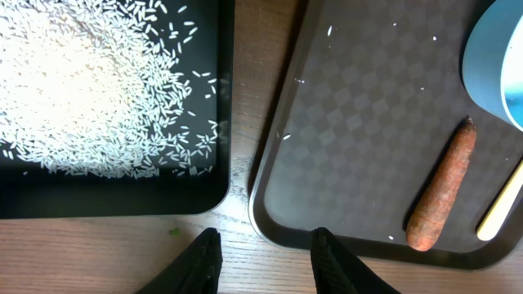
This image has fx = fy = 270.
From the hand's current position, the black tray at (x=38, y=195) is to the left.
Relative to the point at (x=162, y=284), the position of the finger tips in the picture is higher.
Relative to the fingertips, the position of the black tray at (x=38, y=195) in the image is higher.
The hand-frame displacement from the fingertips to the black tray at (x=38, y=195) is 16.2 cm to the left, 4.3 cm down and 8.4 cm forward.
